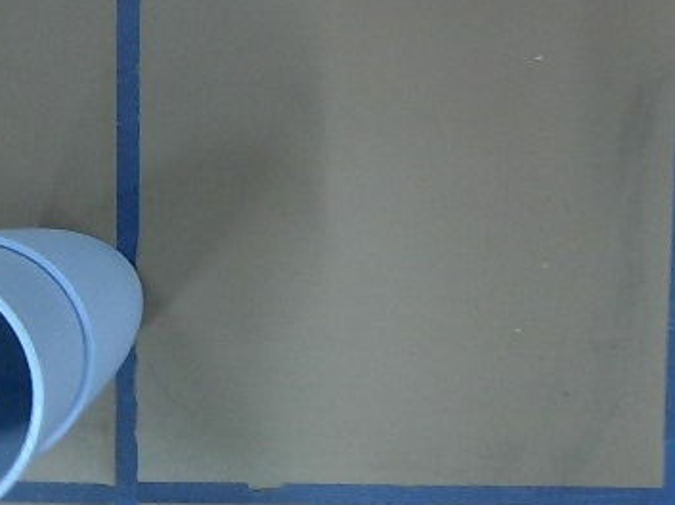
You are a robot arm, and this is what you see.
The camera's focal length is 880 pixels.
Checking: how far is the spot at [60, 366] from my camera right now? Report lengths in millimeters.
278mm, roughly.
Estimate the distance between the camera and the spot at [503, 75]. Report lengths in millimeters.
It's 373mm away.
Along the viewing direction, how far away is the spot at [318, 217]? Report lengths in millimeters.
Estimated at 385mm.
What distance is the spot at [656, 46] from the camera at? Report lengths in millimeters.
Estimated at 368mm.
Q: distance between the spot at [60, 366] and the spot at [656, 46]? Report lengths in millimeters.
Around 268mm.
